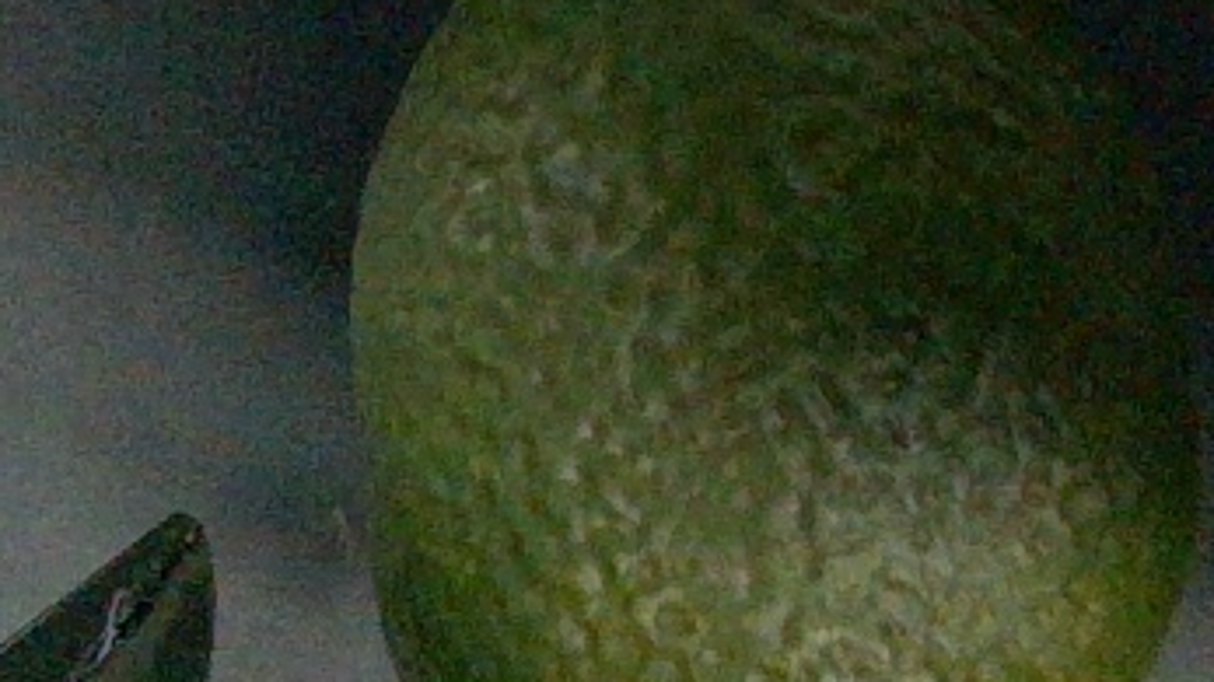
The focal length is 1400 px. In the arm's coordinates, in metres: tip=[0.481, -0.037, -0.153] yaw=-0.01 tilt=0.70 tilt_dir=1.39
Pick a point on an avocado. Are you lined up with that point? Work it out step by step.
Avocado: pixel (774, 421)
Where the gripper would land if it went straight down: (778, 577)
Gap right in the image ≈ -0.005 m
Gap up in the image ≈ 0.010 m
Image right, in the arm's axes = (cos(yaw), sin(yaw)) = (cos(-0.01), sin(-0.01)) = (1.000, -0.010)
Image up, in the arm's axes = (-sin(yaw), cos(yaw)) = (0.010, 1.000)
Move = gap right × image right + gap up × image up = -0.005 × (1.000, -0.010) + 0.010 × (0.010, 1.000) = (-0.005, 0.010) m
New position = tip + move = (0.481, -0.037) + (-0.005, 0.010) = (0.476, -0.027) m
Distance to move = √((-0.005)² + 0.010²) = 0.011 m
Lined up (within 0.02 m)? 0.011 < 0.02, so yes
